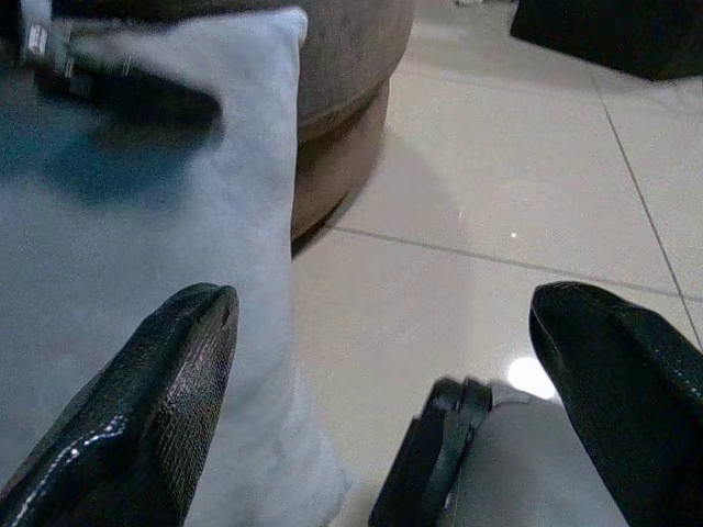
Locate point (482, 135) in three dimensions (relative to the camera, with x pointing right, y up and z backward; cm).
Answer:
(24.3, 23.3, -82.9)

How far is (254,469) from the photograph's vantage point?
258mm

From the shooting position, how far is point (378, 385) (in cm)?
46.5

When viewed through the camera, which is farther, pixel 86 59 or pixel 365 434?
pixel 365 434

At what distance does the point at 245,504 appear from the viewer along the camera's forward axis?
10.21 inches

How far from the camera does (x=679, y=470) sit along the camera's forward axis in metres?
0.062

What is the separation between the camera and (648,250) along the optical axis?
65.9 centimetres

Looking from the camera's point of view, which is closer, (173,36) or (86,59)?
(86,59)

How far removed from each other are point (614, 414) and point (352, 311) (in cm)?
45.4

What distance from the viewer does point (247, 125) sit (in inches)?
8.80

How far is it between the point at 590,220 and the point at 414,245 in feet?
0.981

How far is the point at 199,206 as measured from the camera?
21.0 centimetres

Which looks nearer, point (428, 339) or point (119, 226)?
point (119, 226)

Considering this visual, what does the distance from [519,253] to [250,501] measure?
49.7 centimetres

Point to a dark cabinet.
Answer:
[616, 38]

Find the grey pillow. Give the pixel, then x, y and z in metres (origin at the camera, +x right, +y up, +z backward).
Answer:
(142, 275), at (-0.094, -0.007, -0.196)

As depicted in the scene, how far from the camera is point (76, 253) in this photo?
184 mm

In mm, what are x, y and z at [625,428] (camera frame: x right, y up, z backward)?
(44, -27, -72)

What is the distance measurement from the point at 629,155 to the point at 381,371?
26.82 inches
